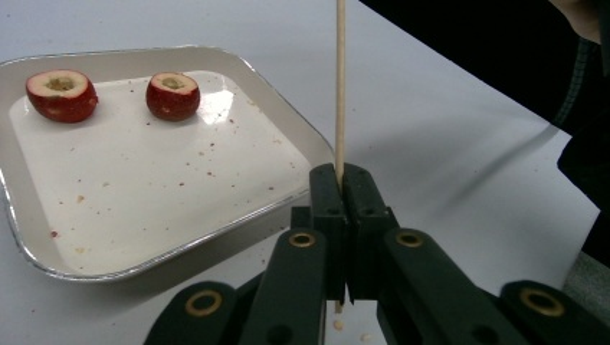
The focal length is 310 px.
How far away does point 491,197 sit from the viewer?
23.5 centimetres

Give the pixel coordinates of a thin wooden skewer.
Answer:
(340, 86)

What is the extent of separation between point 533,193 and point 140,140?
295 millimetres

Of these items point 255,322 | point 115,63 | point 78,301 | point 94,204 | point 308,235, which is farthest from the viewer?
point 115,63

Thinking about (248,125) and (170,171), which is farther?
(248,125)

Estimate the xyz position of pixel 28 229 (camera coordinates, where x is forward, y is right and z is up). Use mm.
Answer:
(116, -104, -22)

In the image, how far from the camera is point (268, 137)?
0.207m

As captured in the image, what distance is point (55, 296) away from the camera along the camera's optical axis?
0.377ft

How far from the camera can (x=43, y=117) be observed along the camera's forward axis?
0.167 metres

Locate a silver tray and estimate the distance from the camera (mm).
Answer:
(281, 122), 214 mm

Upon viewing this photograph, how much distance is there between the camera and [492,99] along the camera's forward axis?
380 mm

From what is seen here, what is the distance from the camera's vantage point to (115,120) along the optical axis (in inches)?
7.05

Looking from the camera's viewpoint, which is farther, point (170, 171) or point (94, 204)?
point (170, 171)

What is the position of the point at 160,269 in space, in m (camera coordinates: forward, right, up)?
(0.132, -0.061, -0.042)

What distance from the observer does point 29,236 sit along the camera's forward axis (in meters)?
0.114

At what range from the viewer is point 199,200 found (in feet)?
0.518

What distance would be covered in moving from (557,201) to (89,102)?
345 mm

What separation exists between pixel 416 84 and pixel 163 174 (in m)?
0.289

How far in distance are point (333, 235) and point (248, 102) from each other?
0.170 m
